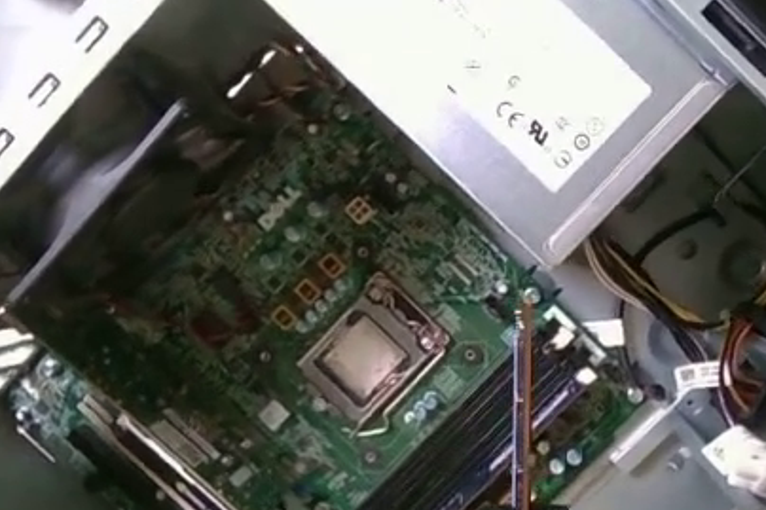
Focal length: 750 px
[request] Determine the physical width of the processor socket at (x=383, y=342). [centimeters] Answer in a sentence.
[reply] I'd put it at 6.7 cm.
